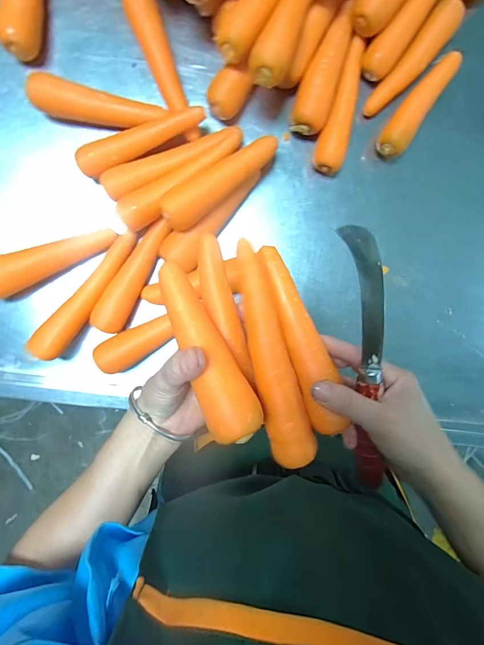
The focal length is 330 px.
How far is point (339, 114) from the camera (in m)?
0.418
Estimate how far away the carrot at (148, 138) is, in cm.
40.8
